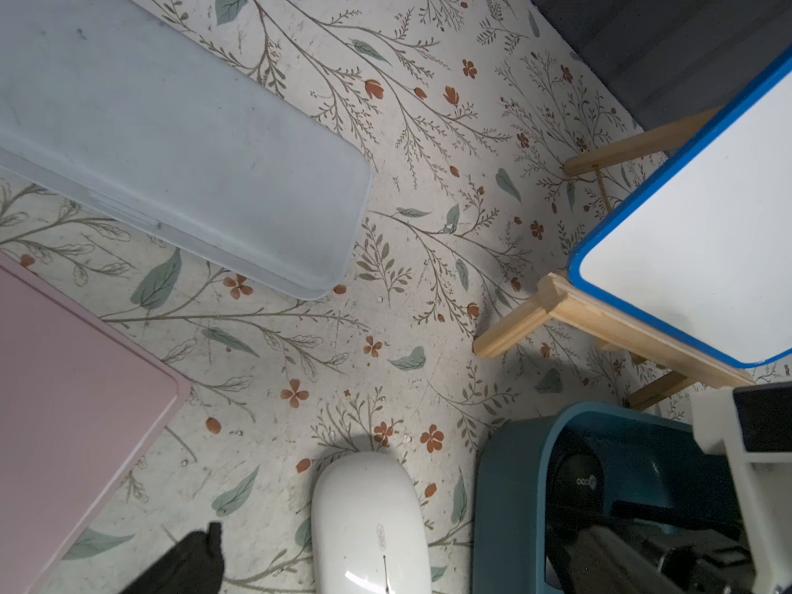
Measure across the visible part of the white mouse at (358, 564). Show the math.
Actual size ≈ 5.7 cm
Edges: (314, 568), (428, 558)
Apparent size = √((428 - 314)² + (568 - 558)²) = 114 px
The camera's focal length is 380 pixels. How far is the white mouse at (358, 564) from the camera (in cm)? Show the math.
Distance = focal length · actual size / apparent size = 380 · 5.7 / 114 = 19.0 cm
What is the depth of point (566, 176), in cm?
36.7
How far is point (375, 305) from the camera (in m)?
0.241
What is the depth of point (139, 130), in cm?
16.5
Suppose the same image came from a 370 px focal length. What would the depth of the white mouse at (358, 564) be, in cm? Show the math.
Distance = focal length · actual size / apparent size = 370 · 5.7 / 114 = 18.5 cm
